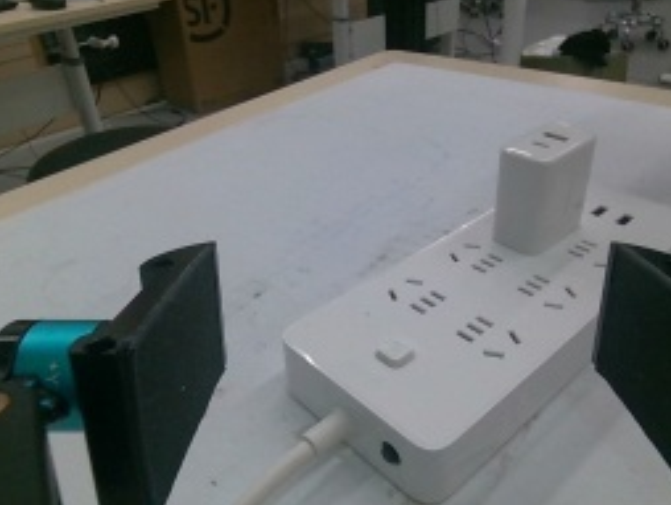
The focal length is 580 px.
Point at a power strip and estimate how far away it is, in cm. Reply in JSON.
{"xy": [450, 345], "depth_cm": 22.5}
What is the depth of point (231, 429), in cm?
23.3
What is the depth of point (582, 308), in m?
0.241
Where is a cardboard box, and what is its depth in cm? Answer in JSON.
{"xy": [212, 30], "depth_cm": 245.3}
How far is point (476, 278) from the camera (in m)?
0.261
